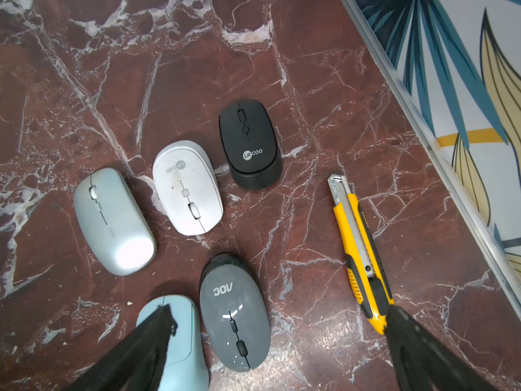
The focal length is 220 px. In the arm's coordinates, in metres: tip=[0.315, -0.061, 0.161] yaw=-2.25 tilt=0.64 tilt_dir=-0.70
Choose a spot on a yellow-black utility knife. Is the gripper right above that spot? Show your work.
Yellow-black utility knife: pixel (359, 250)
Going straight down, the gripper lands at: (276, 267)
Error right in the picture ≈ 0.085 m
Error up in the picture ≈ 0.019 m
Picture right, in the arm's axes = (cos(yaw), sin(yaw)) = (cos(-2.25), sin(-2.25)) = (-0.628, -0.778)
Picture up, in the arm's axes = (-sin(yaw), cos(yaw)) = (0.778, -0.628)
Move = error right × picture right + error up × picture up = 0.085 × (-0.628, -0.778) + 0.019 × (0.778, -0.628) = (-0.039, -0.078) m
New position = tip + move = (0.315, -0.061) + (-0.039, -0.078) = (0.276, -0.139) m
Distance to move = √((-0.039)² + (-0.078)²) = 0.087 m
Lined up (within 0.02 m)? 0.087 ≥ 0.02, so no
